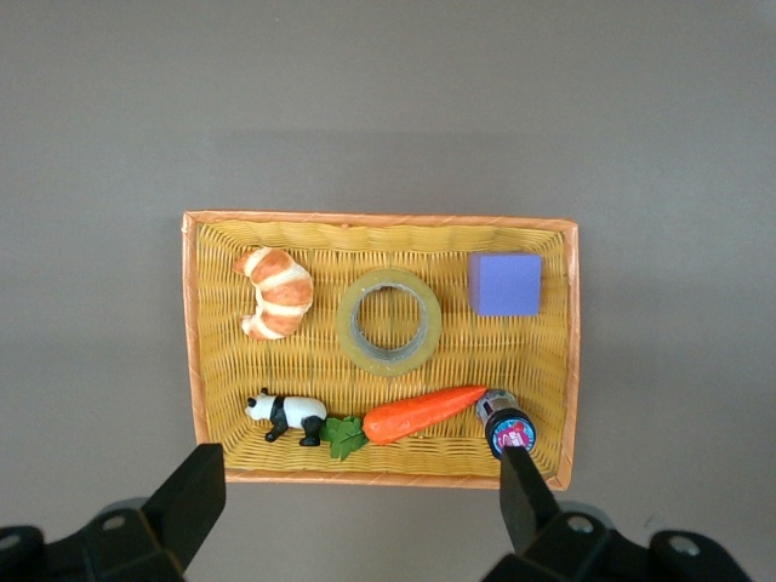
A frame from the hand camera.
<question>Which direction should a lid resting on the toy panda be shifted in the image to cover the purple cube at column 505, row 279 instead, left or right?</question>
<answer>right</answer>
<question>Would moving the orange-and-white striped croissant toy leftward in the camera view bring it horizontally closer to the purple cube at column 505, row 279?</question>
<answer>no</answer>
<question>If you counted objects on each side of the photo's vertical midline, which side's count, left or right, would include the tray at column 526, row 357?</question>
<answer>right</answer>
